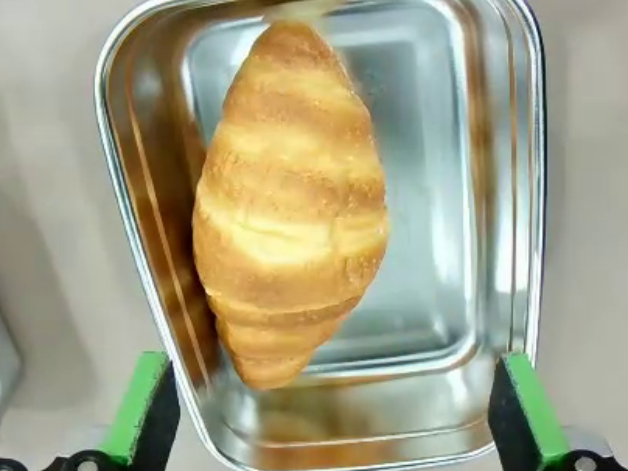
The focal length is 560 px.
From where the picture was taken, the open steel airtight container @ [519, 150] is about 16.2 centimetres away.
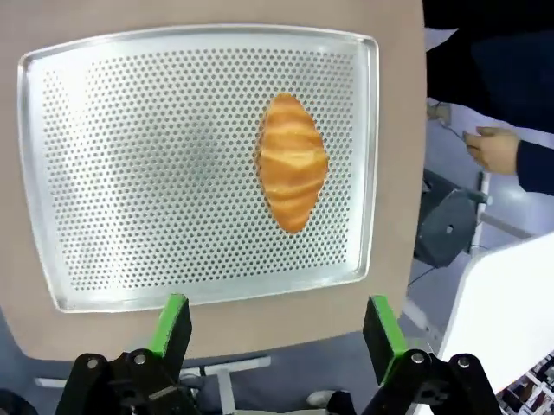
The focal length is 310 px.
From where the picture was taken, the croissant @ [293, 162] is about 29.0 centimetres away.
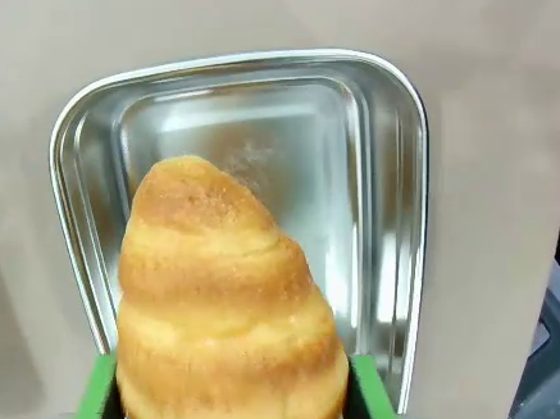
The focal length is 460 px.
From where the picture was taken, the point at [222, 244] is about 10.1 centimetres away.
